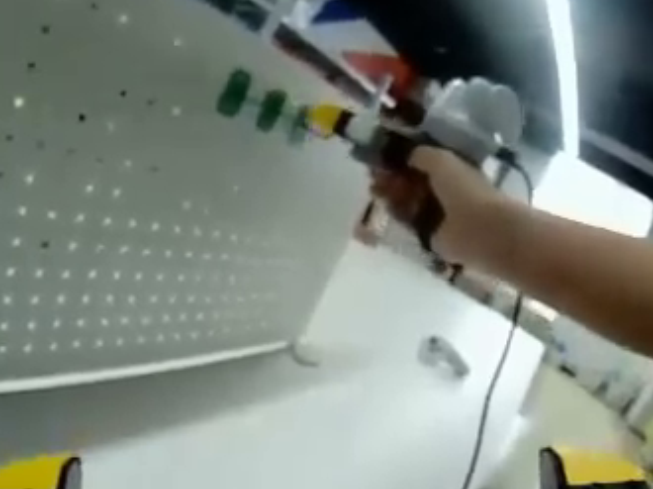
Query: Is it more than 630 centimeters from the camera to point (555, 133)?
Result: no
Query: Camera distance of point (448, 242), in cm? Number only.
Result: 32.5
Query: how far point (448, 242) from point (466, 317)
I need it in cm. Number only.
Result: 126.1
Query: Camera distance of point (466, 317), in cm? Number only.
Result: 148.3
